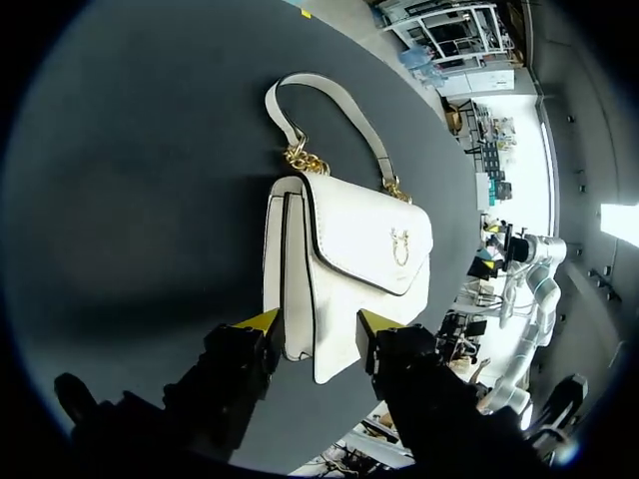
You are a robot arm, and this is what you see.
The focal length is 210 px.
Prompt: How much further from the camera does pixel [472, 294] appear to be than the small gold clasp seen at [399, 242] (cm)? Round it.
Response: 359 centimetres

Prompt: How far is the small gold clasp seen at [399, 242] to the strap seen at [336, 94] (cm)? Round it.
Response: 16 centimetres

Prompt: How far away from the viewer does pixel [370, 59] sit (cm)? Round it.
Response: 24 centimetres

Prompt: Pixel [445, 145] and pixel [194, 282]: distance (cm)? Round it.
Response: 69 centimetres

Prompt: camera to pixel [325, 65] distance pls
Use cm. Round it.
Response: 18 centimetres

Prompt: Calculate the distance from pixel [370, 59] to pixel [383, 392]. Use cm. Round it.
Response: 40 centimetres

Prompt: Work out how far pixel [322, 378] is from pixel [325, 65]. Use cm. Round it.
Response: 30 centimetres

